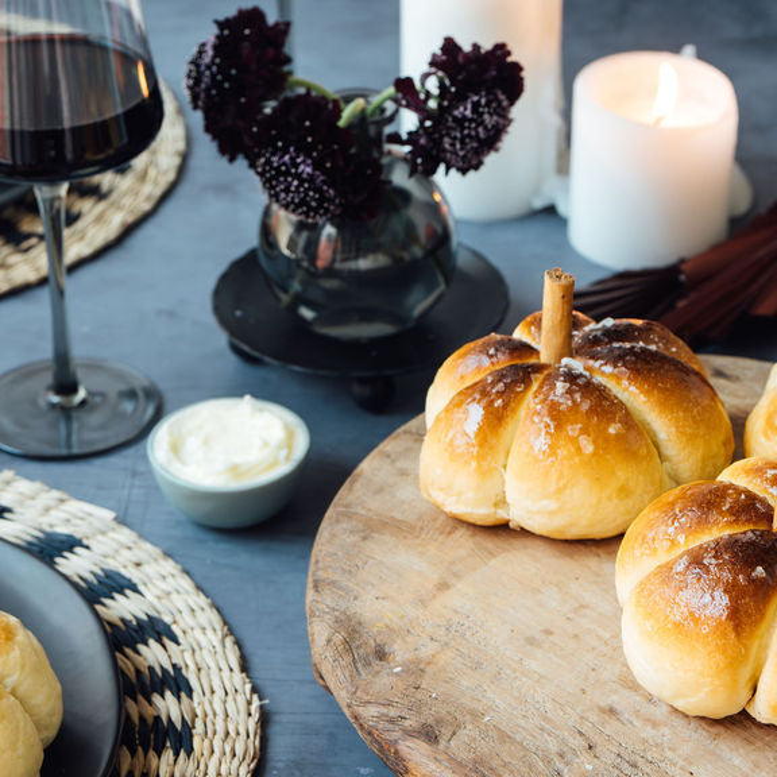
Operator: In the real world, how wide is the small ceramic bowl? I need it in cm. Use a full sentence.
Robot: The small ceramic bowl is roughly 5.8 cm across.
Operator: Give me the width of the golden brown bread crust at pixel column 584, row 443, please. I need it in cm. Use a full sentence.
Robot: The true width of the golden brown bread crust at pixel column 584, row 443 is 11.0 cm.
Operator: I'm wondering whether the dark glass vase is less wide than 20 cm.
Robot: Yep
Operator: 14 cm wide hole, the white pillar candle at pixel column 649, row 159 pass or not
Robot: Yep
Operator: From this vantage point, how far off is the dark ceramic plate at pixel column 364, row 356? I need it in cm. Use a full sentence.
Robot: The range from the camera to the dark ceramic plate at pixel column 364, row 356 is 77.5 cm.
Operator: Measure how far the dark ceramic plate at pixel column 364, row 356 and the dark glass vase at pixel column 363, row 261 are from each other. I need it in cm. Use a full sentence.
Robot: The dark ceramic plate at pixel column 364, row 356 and the dark glass vase at pixel column 363, row 261 are 4.6 cm apart.
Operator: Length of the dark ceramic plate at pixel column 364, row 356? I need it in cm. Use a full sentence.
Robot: At full length, the dark ceramic plate at pixel column 364, row 356 measures close to 12.6 cm.
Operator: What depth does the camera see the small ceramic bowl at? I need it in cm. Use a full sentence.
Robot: The distance between the lens and the small ceramic bowl is 70.5 cm.
